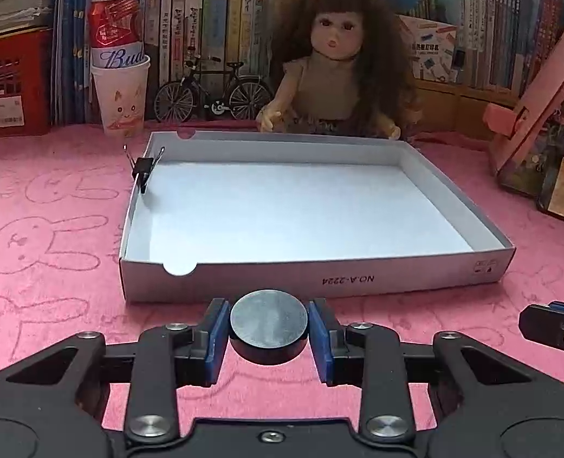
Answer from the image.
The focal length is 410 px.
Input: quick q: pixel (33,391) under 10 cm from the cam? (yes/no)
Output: Yes.
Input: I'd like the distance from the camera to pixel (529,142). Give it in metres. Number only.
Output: 0.44
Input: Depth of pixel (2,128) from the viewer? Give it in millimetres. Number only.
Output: 466
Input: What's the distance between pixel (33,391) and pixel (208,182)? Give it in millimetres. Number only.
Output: 345
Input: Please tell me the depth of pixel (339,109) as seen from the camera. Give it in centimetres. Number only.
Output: 50
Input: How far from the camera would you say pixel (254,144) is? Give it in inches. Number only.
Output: 17
